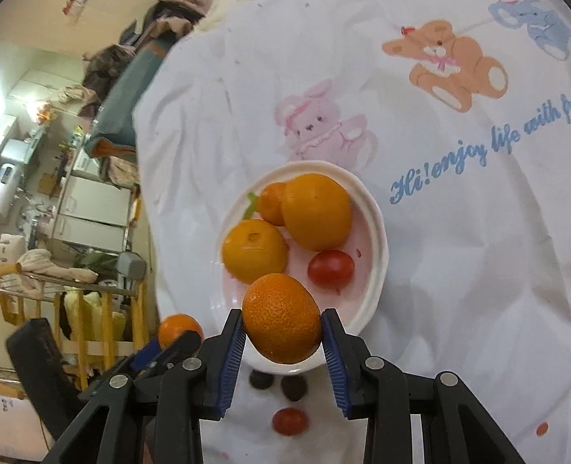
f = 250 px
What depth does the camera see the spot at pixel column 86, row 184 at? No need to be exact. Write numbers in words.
one hundred ninety-five centimetres
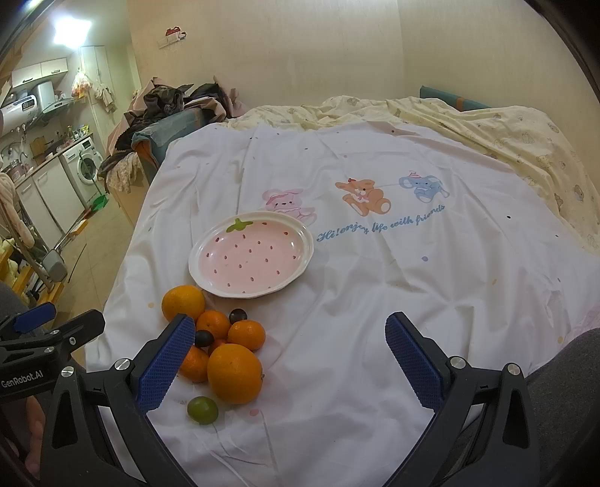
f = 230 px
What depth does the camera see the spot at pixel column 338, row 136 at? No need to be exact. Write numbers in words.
seventy-three centimetres
